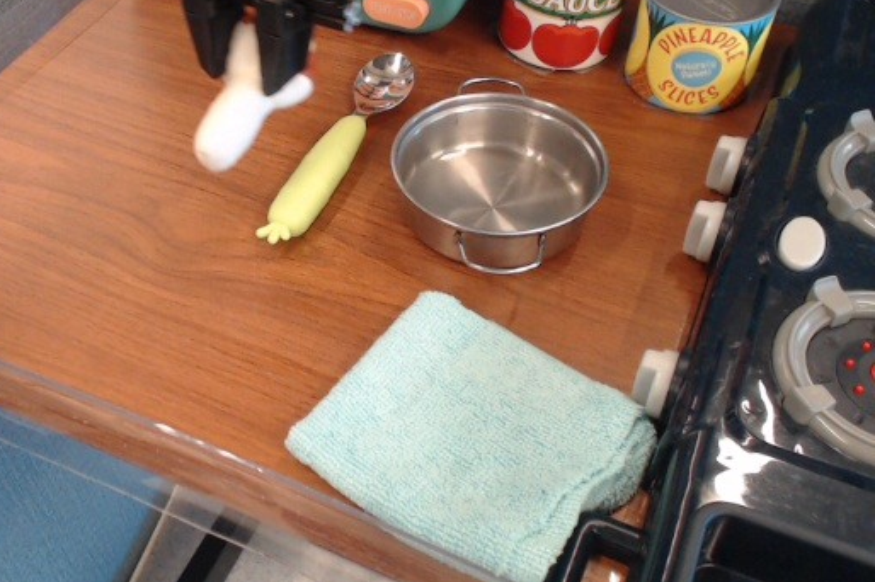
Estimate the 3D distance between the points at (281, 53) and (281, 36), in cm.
0.9
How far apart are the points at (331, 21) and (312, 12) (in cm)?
0.9
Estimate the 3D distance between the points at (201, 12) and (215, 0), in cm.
0.9
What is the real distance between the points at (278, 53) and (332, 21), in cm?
2.9
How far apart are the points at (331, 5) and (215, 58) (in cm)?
6.9
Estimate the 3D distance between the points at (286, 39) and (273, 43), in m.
0.007
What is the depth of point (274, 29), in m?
0.434
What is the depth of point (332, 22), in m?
0.428
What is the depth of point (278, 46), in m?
0.439
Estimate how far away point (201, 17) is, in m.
0.452
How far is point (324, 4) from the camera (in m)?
0.427
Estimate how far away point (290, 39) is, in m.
0.435
